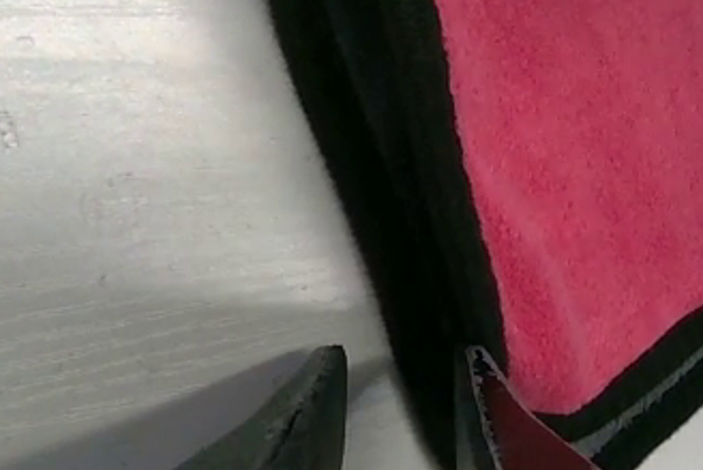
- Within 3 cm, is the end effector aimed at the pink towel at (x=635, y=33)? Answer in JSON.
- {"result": false}
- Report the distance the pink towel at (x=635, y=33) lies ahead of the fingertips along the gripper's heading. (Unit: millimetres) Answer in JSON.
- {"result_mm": 76}
